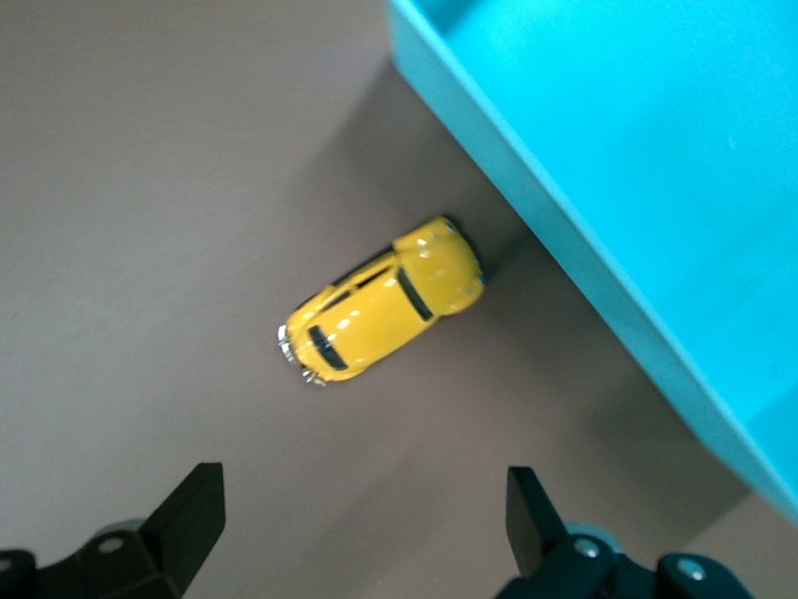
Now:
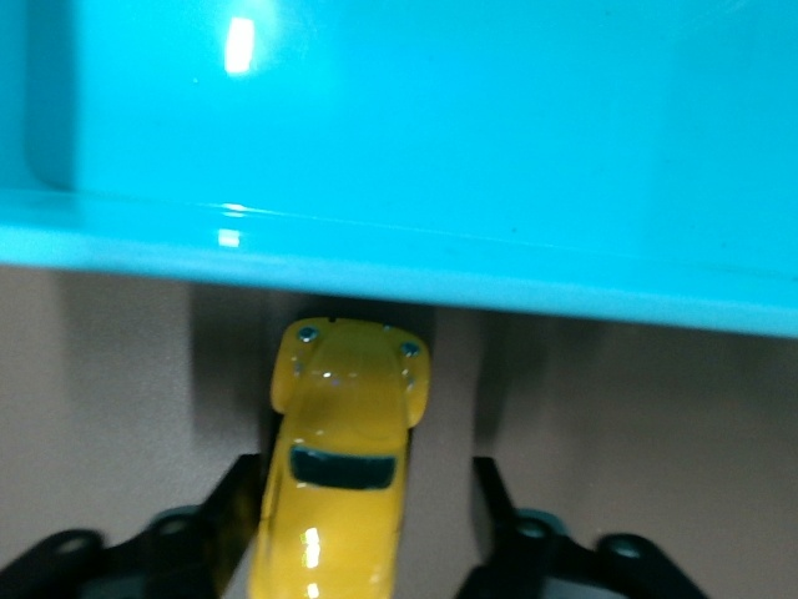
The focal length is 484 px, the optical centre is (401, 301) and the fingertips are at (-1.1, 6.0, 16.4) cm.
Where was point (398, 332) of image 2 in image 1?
[479, 268]
